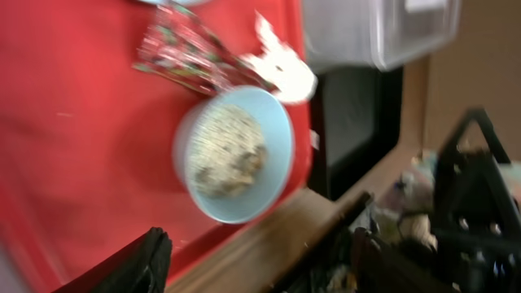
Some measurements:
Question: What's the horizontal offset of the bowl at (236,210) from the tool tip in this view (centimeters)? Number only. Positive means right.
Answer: -2.2

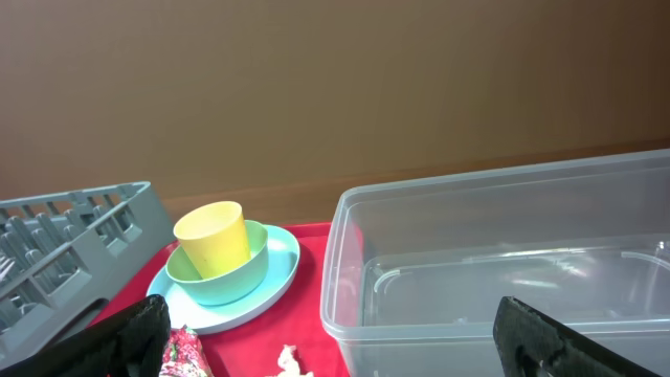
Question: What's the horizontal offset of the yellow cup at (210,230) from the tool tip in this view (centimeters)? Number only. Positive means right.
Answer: -12.8

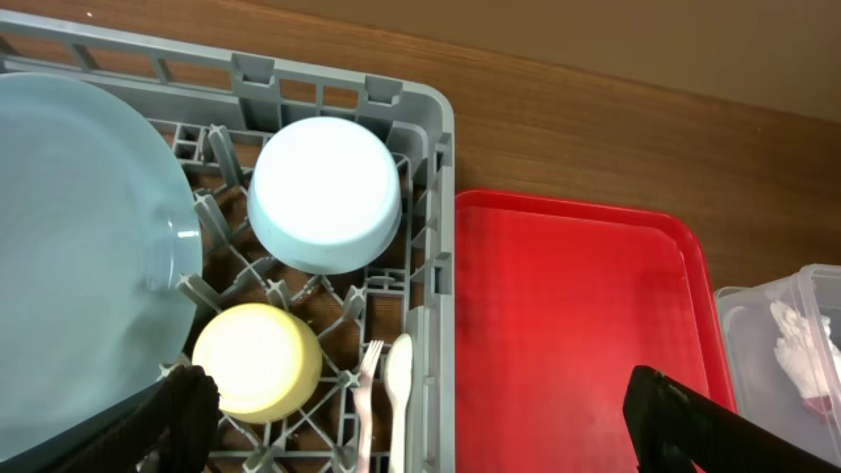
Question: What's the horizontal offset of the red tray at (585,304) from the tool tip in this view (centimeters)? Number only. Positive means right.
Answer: 15.8

